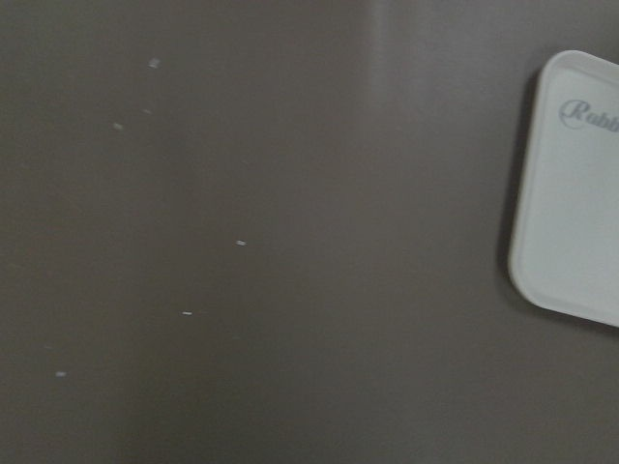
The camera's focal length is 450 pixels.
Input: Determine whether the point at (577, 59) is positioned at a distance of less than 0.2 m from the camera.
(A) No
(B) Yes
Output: A
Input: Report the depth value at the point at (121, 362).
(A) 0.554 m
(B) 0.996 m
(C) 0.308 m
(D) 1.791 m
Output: C
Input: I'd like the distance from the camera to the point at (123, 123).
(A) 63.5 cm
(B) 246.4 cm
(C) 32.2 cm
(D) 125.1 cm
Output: C
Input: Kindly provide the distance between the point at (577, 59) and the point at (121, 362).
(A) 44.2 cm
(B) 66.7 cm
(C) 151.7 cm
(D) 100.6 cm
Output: A
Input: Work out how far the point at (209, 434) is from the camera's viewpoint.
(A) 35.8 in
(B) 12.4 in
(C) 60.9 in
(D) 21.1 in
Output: B
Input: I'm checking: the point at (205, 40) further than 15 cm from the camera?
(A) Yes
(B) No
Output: A
